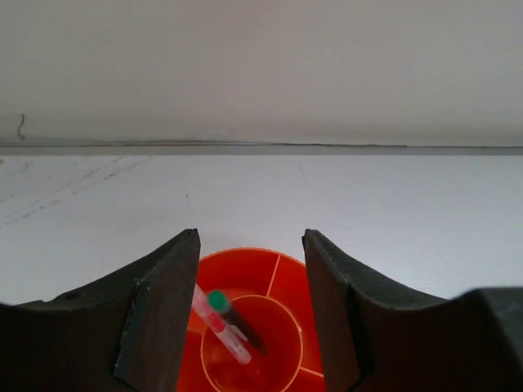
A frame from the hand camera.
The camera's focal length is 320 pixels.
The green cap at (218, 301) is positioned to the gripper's left.
